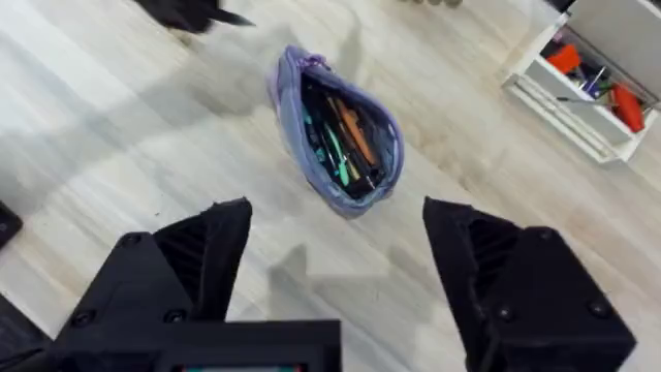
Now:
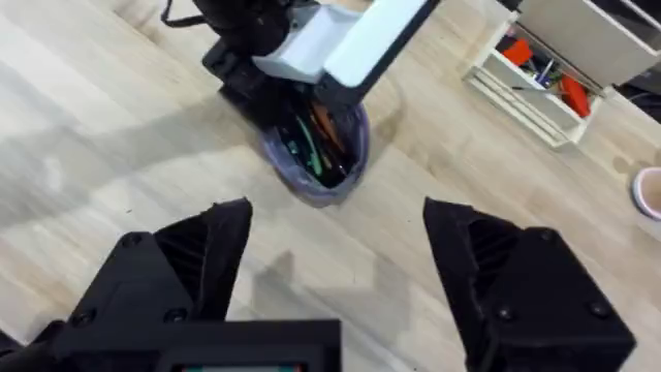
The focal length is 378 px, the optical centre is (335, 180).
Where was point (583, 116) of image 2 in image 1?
[635, 130]
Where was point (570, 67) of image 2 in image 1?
[624, 77]
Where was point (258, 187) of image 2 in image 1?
[283, 194]
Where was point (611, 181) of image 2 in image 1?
out of view
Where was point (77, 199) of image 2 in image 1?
[108, 200]
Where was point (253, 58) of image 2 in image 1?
moved
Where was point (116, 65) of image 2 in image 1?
[148, 67]
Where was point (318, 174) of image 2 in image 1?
[345, 184]
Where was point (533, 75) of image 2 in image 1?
[581, 85]
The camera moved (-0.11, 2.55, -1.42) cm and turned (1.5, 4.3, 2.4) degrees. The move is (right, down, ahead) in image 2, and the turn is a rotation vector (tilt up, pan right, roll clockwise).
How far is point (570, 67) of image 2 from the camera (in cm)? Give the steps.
Same point in image 1: (624, 77)
Lens distortion: small
With the camera's turn undone = (624, 77) rotated by (-1.5, -4.3, -2.4) degrees = (576, 82)
Shift in y = 82 - 67 = 15 px
Pixels from centre = 82 - 180 = -98 px
Depth = (focal length * move down - pixels from centre * move ahead) / shift = (378 * 2.55 - (-98) * (-1.42)) / 15 = (963.9 - 139.16) / 15 = 824.74 / 15 = 55.0 cm
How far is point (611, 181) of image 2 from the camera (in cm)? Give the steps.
Same point in image 1: out of view, so can't triangulate
Depth ~ 57.3 cm
